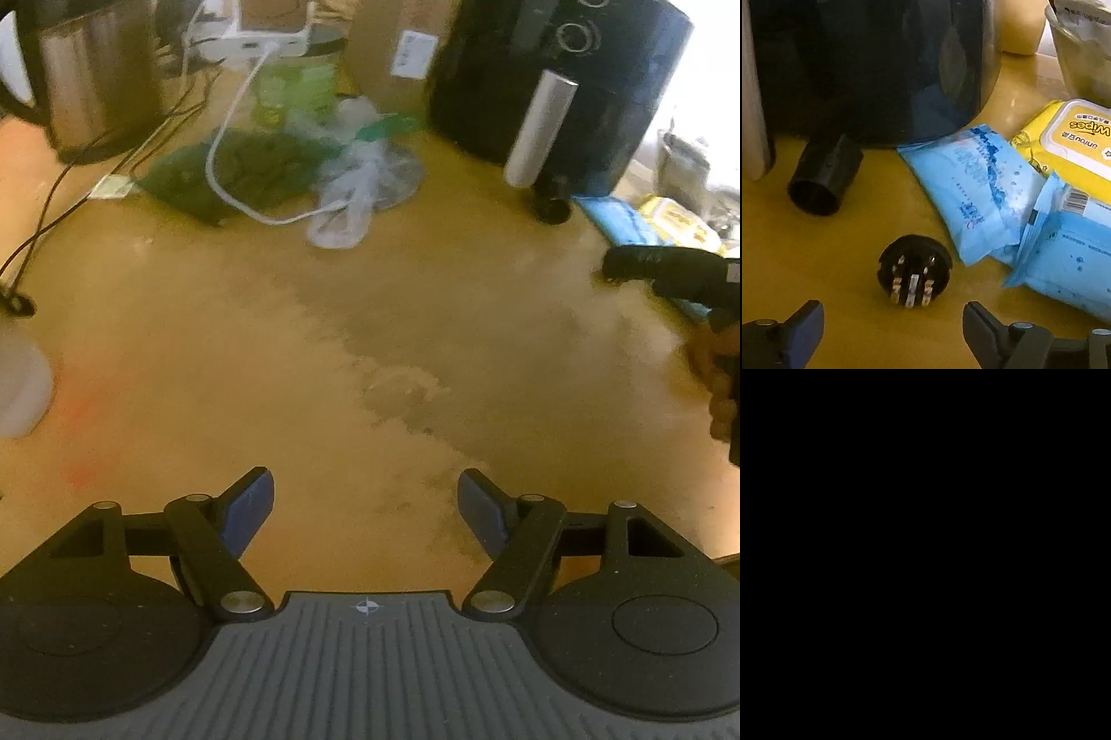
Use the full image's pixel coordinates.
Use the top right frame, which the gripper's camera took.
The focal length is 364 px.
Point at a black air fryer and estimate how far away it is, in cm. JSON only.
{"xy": [860, 6], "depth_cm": 19.8}
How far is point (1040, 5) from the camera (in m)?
0.354
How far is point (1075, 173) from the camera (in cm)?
22.7
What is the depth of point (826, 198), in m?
0.251
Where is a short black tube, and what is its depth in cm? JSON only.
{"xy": [824, 182], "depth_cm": 23.0}
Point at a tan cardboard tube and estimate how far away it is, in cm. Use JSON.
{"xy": [744, 87], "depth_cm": 19.7}
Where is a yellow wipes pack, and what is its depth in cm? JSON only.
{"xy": [1107, 147], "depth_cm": 22.4}
